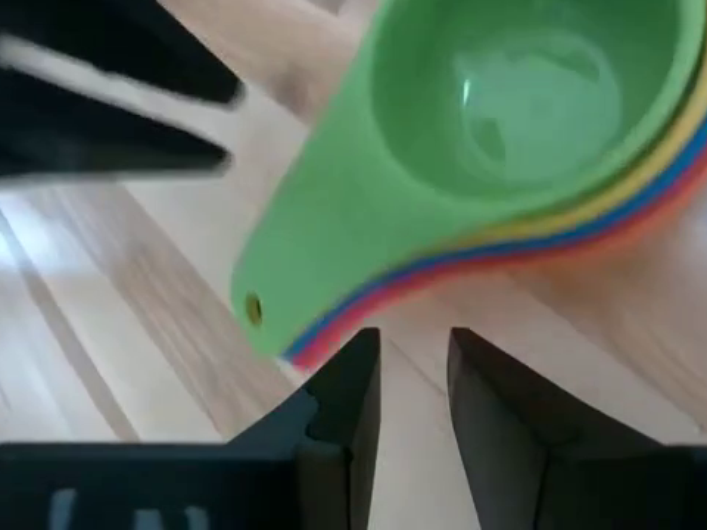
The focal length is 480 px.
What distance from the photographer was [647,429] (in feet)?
0.42

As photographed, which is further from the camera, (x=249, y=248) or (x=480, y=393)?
(x=249, y=248)

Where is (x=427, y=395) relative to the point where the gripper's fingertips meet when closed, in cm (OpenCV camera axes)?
(1.1, 2.5, 5.4)

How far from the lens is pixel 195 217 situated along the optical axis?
0.23m

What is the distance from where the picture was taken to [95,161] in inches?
4.84

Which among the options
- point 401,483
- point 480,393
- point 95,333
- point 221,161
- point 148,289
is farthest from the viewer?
point 95,333

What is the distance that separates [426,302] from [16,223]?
30.5cm

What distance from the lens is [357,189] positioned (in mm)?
111

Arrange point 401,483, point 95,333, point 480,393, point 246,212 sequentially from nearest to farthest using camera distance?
point 480,393 → point 401,483 → point 246,212 → point 95,333

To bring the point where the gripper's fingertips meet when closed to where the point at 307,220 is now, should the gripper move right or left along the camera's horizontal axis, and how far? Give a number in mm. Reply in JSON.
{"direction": "left", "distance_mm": 26}

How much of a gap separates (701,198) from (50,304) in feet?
1.09

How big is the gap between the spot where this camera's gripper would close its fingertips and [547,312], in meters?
0.06

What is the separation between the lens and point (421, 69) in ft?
0.38

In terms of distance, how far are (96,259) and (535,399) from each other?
27.0cm

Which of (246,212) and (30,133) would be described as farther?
(246,212)

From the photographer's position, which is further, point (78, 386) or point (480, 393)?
point (78, 386)

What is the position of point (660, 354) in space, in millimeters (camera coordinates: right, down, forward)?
(84, 24, 127)

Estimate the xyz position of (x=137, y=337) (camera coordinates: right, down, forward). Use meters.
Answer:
(-0.111, 0.038, 0.250)

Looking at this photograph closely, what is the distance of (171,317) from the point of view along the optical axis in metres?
0.24

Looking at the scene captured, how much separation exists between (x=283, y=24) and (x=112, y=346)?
7.34 inches

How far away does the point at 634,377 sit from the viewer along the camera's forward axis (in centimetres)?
13.0

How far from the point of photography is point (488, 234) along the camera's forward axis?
96 millimetres

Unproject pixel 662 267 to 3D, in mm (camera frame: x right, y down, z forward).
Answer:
(86, 1, 128)

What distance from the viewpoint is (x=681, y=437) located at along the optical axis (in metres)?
0.12

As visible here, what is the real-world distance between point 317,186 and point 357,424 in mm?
67

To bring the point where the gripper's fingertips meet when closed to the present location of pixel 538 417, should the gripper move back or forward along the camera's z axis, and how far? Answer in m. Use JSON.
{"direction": "back", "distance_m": 0.044}
